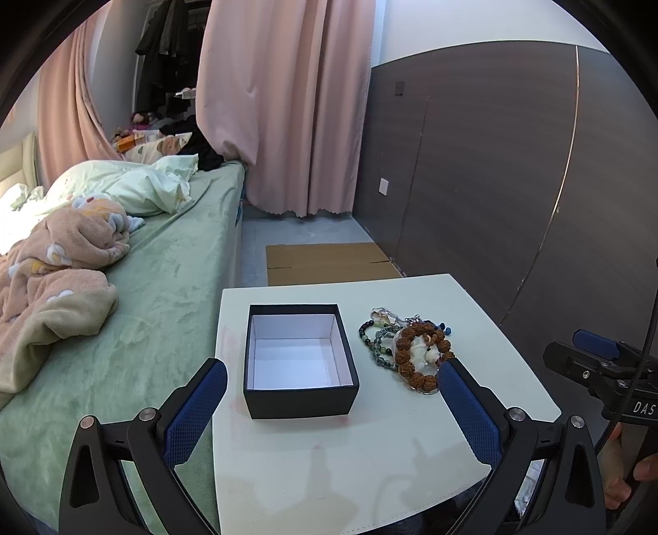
**Question:** quick q: the bed at (165, 267) farther from cam than the small white table at (370, 453)? (Y/N)
**Answer:** Y

**Question:** quick q: the open black box at (299, 361) farther from cam than the spot at pixel (162, 418)? (Y/N)
**Answer:** Y

**Question:** quick q: the spot at pixel (363, 461) farther from cam than the dark panelled wall at (514, 185)? (Y/N)
**Answer:** N

